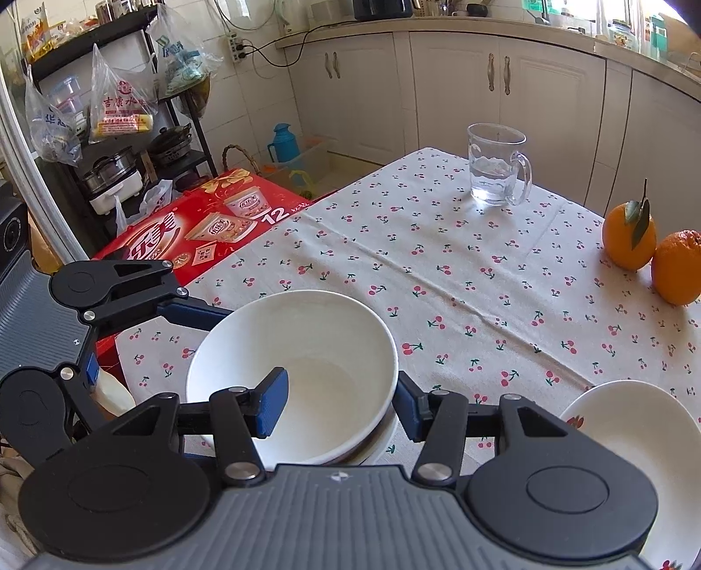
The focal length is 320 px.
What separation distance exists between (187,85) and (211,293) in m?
1.044

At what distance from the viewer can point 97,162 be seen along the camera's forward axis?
3.433 feet

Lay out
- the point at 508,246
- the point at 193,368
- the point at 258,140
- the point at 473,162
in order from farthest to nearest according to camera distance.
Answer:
the point at 258,140 → the point at 473,162 → the point at 508,246 → the point at 193,368

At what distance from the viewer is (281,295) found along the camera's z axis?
17.9 centimetres

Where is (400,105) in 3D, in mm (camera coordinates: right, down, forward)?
(262, -846, 1216)

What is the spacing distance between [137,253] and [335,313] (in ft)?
1.700

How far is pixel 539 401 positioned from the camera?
21.4cm

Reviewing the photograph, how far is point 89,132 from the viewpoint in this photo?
2.699ft

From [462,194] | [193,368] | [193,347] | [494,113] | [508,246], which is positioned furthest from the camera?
[494,113]

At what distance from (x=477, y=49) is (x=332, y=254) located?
103.3 centimetres

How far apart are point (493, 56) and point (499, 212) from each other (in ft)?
2.815

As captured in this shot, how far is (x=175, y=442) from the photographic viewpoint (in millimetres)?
69

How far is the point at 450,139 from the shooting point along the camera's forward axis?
1.153m

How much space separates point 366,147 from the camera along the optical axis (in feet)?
5.056

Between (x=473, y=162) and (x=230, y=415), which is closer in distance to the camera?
(x=230, y=415)

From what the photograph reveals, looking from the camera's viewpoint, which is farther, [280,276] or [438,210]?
[438,210]

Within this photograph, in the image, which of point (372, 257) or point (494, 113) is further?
point (494, 113)

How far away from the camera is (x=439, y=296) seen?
0.305 m

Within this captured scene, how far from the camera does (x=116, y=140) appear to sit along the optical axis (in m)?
1.108

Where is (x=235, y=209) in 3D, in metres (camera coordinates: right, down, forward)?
(-0.187, -0.164, 0.548)

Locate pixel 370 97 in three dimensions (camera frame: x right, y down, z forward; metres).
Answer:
(0.144, -0.939, 1.294)

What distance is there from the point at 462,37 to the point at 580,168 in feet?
1.986

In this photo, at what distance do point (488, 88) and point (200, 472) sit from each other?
126.0cm
